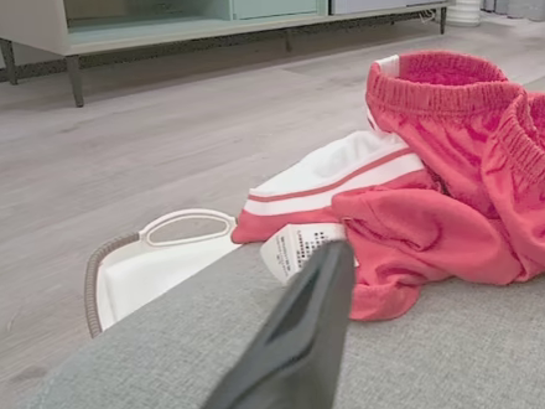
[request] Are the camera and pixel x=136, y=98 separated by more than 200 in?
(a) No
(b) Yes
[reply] a
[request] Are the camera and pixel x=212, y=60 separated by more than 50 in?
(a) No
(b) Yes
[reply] b
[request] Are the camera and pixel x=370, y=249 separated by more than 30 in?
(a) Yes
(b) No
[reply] b
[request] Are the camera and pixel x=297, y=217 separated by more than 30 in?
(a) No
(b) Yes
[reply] a
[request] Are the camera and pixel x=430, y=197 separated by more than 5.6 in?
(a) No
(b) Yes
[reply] b
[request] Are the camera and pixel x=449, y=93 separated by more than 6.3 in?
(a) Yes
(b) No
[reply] a
